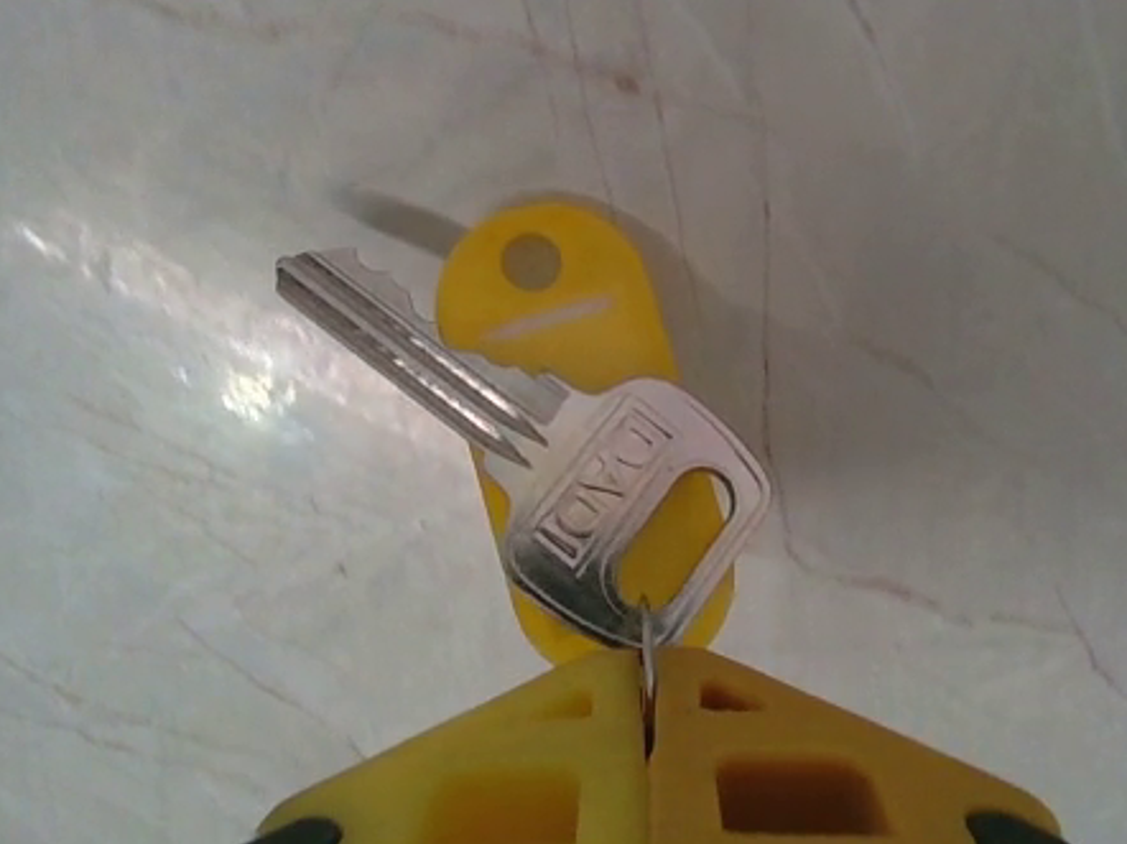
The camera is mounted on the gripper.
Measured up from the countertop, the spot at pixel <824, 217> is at 0.0 inches.
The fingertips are 1.1 inches off the countertop.
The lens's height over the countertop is 4.0 inches.
